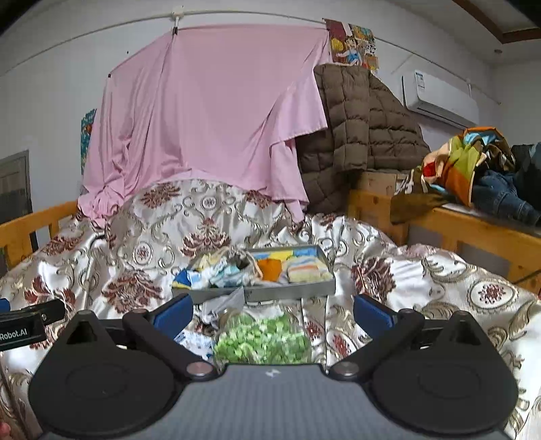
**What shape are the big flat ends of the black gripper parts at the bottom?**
Round, like discs

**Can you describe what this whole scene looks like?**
A bed with a patterned cover fills most of the view, with a tray of mixed items and some loose cloth items lying on it. Fabrics and a dark padded garment hang behind it against a pale wall, and an air conditioner is mounted on the right. Two black gripper fingers reach in from the bottom of the picture.

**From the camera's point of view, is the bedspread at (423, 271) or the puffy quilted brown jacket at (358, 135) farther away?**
the puffy quilted brown jacket

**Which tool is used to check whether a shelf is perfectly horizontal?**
A spirit level

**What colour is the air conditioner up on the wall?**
White

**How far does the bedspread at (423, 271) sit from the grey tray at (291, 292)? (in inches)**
10.2 in

